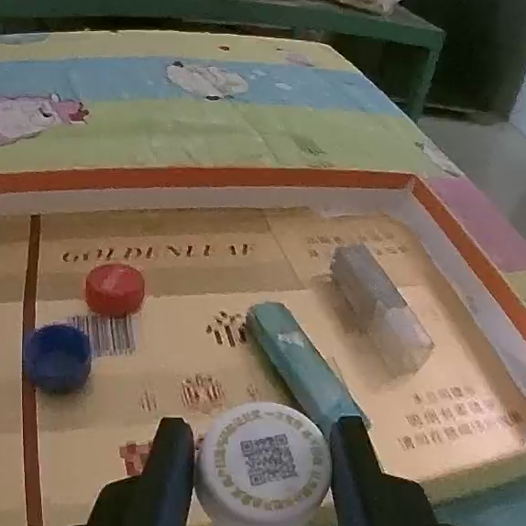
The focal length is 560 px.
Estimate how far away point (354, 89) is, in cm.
62.0
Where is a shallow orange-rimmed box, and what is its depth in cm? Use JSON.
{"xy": [13, 464], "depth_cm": 20.5}
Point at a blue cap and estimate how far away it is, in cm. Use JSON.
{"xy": [53, 352], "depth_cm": 23.4}
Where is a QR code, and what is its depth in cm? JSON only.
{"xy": [268, 455], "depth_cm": 11.7}
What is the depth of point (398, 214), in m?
0.398
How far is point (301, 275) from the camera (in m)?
0.327
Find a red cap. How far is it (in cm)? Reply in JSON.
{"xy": [115, 286], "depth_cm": 26.9}
